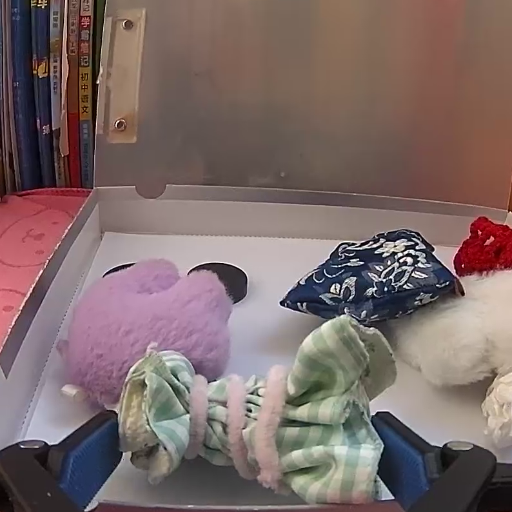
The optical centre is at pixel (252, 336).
Q: What is the position of the navy floral pouch in centimeters, measured from the camera along the axes x forward, y right, z up?
A: [21.4, 5.6, 1.1]
Q: With the camera at the origin and axes x forward, y right, z up, what are the coordinates of the lilac plush in centimeters?
A: [17.2, -3.7, -1.0]
Q: Roughly where is the white fluffy toy relative to the camera, in centimeters? Use x forward, y right, z up for the axes and give x, y, z.
A: [18.6, 10.4, -0.9]
